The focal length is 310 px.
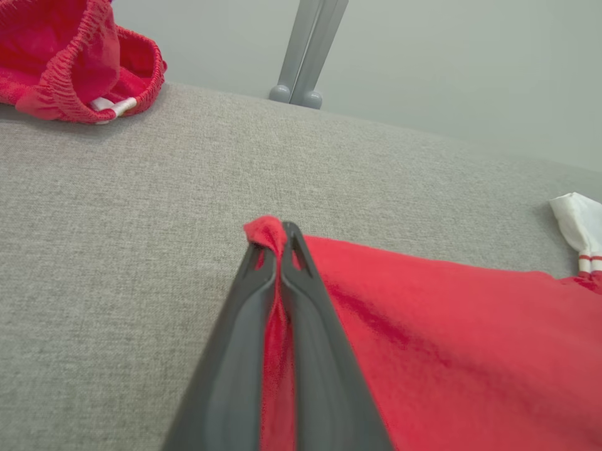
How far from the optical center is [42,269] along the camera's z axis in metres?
0.12

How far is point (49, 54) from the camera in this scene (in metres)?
0.15

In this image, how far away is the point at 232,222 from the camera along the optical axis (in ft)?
0.55

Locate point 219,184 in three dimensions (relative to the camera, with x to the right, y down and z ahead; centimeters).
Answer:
(-4.9, -2.5, 18.0)

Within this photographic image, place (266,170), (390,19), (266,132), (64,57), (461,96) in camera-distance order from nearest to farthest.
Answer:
(64,57) → (266,170) → (266,132) → (390,19) → (461,96)

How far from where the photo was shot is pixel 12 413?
3.56 inches

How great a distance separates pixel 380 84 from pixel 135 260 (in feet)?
1.93

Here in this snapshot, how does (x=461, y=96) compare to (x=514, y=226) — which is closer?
(x=514, y=226)

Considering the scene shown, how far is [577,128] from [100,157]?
995mm

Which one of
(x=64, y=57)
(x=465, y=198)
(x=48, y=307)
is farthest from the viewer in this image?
(x=465, y=198)

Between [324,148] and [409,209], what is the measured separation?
78 millimetres

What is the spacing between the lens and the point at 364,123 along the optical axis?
0.30m

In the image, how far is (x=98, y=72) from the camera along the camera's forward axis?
16.0 cm

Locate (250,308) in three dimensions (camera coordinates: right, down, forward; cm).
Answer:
(-1.2, 1.9, 7.0)

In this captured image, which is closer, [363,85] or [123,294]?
[123,294]

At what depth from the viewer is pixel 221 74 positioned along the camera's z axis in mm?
525

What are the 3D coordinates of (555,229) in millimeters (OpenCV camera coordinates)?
(212, 3, 271)

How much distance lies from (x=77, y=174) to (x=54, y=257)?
2.10 inches

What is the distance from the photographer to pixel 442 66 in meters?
0.58

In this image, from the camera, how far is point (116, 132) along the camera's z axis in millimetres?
183

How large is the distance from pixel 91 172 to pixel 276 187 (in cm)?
10.8

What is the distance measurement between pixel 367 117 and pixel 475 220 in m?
0.47

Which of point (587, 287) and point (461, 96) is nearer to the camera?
point (587, 287)
